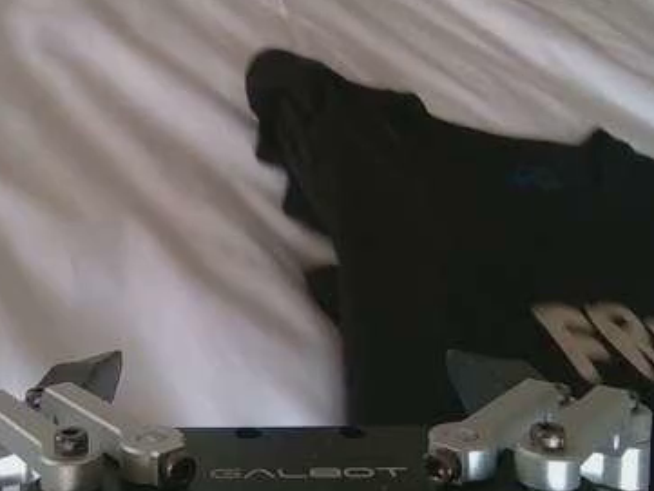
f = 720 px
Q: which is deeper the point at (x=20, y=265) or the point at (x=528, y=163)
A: point at (x=528, y=163)
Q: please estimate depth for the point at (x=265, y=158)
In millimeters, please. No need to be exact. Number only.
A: 405
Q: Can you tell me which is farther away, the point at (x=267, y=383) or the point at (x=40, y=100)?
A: point at (x=40, y=100)
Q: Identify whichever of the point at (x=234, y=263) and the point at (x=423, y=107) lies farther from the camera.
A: point at (x=423, y=107)
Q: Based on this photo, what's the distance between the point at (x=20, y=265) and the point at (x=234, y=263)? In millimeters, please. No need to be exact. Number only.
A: 94
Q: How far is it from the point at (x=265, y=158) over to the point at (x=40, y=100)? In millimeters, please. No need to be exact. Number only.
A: 129
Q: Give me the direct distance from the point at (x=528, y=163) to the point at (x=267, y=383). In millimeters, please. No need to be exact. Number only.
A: 315
